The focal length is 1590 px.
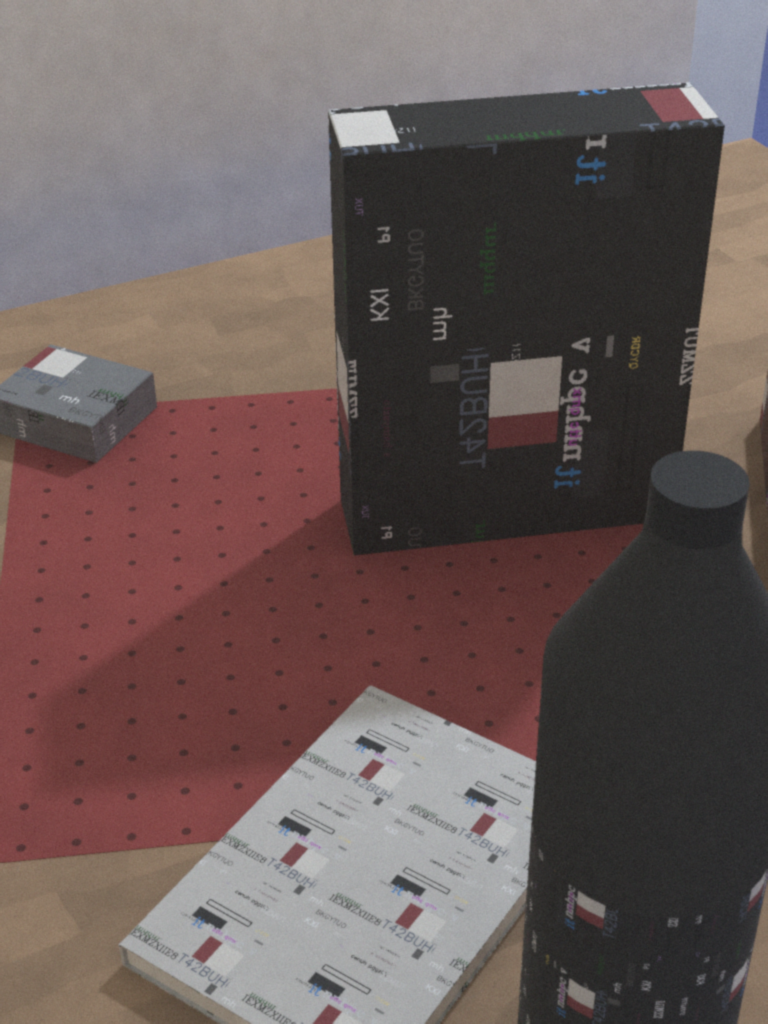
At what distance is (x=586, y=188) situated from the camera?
2.721 feet

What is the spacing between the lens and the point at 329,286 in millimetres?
1214

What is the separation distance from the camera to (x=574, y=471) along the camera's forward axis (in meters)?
0.941

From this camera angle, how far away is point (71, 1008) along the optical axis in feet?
2.308

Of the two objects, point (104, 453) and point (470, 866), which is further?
point (104, 453)

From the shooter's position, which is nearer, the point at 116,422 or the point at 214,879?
the point at 214,879

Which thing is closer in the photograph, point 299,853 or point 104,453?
point 299,853

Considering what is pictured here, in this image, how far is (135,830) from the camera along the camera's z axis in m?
0.784

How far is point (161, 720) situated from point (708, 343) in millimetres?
516

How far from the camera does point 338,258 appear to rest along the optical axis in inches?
34.06

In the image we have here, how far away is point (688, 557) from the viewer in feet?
1.603

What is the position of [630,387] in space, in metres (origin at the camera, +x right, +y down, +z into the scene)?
(0.141, -0.071, 0.911)

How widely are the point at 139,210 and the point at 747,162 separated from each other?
0.525 meters

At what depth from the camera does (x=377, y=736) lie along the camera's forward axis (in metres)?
0.812

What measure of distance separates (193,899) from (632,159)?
0.431m

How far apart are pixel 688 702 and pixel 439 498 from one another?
0.448 metres

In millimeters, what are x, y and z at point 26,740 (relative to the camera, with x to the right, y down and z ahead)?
(-187, 120, 834)
